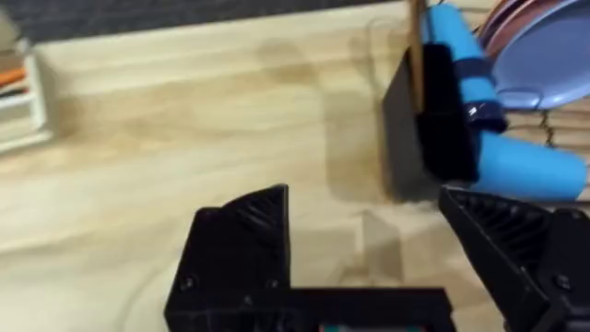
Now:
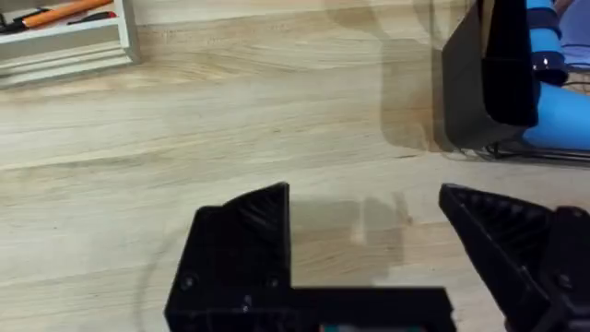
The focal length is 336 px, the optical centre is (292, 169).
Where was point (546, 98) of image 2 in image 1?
[488, 147]
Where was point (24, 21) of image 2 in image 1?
out of view
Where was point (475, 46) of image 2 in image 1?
[408, 102]
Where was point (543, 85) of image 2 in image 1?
[483, 133]
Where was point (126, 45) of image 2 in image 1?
[43, 121]
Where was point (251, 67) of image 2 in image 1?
[186, 133]
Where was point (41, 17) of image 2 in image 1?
out of view
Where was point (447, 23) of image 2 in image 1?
[386, 73]
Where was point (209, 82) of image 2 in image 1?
[141, 153]
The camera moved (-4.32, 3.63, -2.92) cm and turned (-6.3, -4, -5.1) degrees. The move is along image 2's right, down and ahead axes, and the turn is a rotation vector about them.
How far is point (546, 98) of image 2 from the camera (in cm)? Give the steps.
Same point in image 1: (488, 147)
Lens distortion: small
Without the rotation = (488, 147) rotated by (6.3, 4, 5.1) degrees = (526, 127)
Shift in y = 127 - 98 = 29 px
Pixels from centre = 127 - 169 = -42 px
Depth = (focal length * move down - pixels from centre * move ahead) / shift = (336 * 3.63 - (-42) * (-2.92)) / 29 = (1219.68 - 122.64) / 29 = 1097.04 / 29 = 37.8 cm
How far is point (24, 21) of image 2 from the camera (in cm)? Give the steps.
Same point in image 1: out of view, so can't triangulate
Estimated depth: about 43.7 cm
